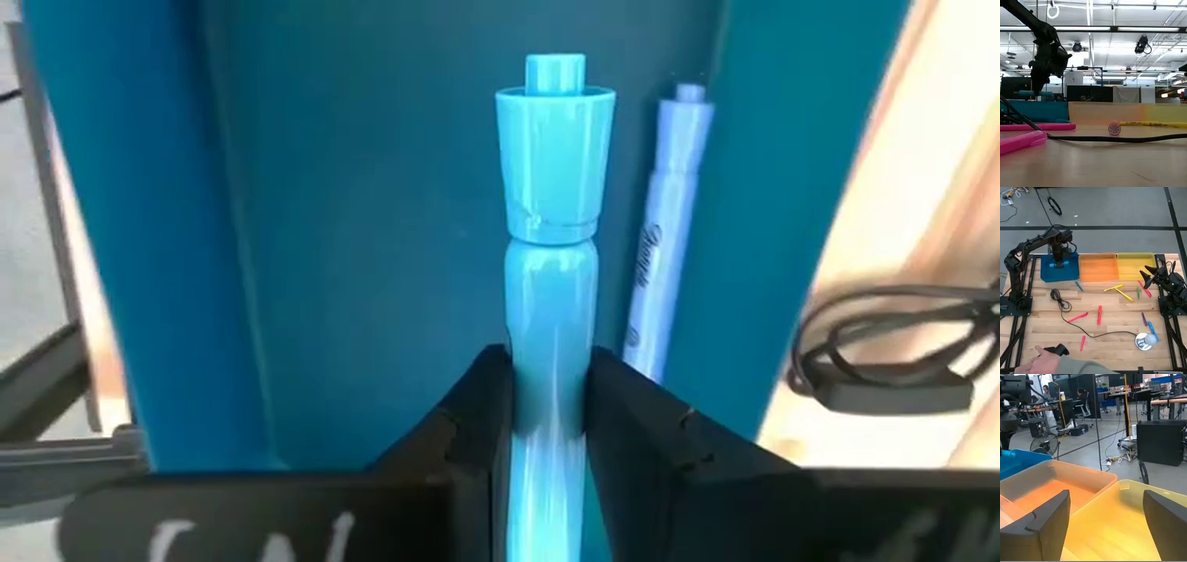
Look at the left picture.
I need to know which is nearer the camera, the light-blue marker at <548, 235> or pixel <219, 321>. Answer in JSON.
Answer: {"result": "light-blue marker at <548, 235>"}
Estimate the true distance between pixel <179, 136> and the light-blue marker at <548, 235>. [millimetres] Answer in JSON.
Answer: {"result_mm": 120}
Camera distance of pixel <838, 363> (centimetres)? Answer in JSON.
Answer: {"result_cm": 21.9}
